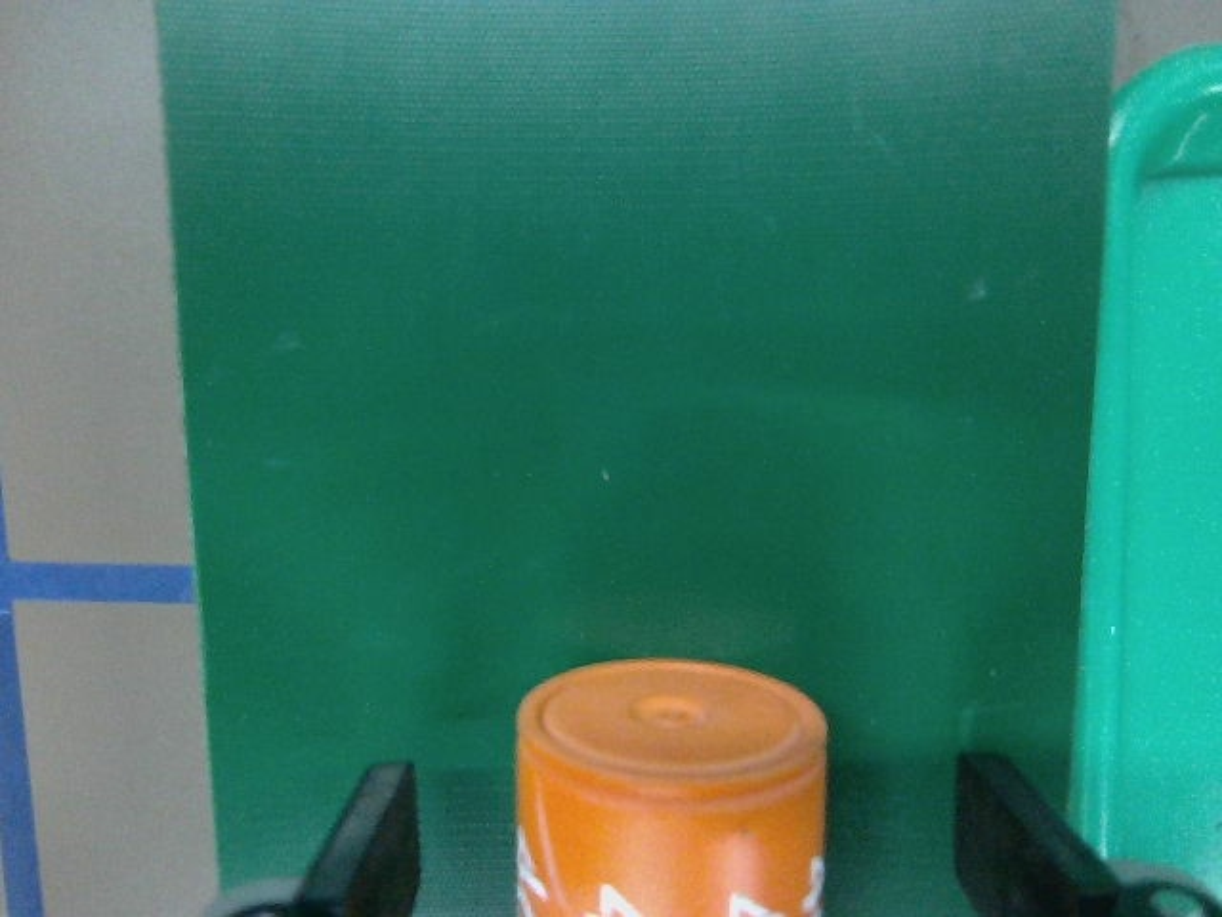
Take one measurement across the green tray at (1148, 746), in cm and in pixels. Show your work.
Physical size ~ 18.9 cm
Edges: (1147, 75), (1147, 858)
Apparent size = 858 - 75 = 783 px
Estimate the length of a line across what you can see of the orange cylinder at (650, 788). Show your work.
Physical size ~ 4.5 cm
Edges: (518, 788), (823, 788)
Apparent size = 823 - 518 = 305 px
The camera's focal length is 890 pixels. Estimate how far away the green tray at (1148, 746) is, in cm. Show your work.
Distance = focal length * physical size / apparent size = 890 * 18.9 / 783 = 21.5 cm
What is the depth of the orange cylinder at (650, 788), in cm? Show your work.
Distance = focal length * physical size / apparent size = 890 * 4.5 / 305 = 13.1 cm
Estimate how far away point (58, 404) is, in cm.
22.2
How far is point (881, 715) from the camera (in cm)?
15.3
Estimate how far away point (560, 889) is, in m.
0.127
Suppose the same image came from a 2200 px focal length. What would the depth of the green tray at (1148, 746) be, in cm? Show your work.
Distance = focal length * physical size / apparent size = 2200 * 18.9 / 783 = 53.1 cm
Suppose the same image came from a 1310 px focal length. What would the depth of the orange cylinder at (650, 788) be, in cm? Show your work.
Distance = focal length * physical size / apparent size = 1310 * 4.5 / 305 = 19.3 cm
